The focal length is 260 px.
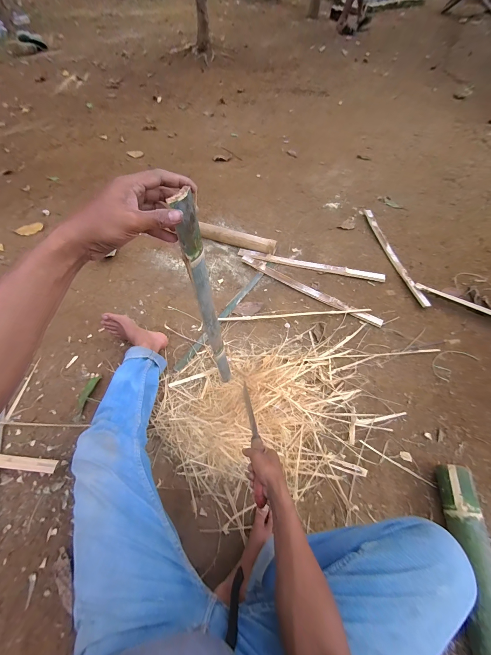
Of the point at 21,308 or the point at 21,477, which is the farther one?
the point at 21,477

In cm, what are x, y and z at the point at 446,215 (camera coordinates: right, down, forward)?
(109.7, -61.1, 143.2)

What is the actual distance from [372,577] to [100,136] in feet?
8.413

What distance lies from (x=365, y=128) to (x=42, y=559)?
2958 mm

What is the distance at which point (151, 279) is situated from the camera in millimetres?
1148

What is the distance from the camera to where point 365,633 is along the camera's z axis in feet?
1.165

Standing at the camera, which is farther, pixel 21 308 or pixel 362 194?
pixel 362 194

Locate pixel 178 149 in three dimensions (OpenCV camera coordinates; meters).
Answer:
(-0.456, -1.218, 1.795)

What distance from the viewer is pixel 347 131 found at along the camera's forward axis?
6.602 ft

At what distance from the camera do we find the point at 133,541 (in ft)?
1.560

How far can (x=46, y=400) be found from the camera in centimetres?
85.3

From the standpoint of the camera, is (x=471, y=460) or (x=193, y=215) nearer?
(x=193, y=215)

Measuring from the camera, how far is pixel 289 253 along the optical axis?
1263 mm

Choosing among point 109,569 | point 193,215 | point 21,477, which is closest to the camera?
point 193,215

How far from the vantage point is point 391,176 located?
168.5 centimetres

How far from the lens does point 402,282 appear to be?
1.152 meters

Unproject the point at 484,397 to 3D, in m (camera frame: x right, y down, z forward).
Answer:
(0.807, 0.235, 0.887)

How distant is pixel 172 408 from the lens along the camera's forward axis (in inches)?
32.44

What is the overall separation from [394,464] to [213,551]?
0.540 m

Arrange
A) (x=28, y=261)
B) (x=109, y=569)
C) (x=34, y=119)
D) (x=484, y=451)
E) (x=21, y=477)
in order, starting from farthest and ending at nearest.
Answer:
(x=34, y=119)
(x=484, y=451)
(x=21, y=477)
(x=109, y=569)
(x=28, y=261)

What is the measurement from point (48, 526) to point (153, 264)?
3.143ft

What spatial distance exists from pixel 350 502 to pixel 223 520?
0.333 m

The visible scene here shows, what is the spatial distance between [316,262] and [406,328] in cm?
48.0
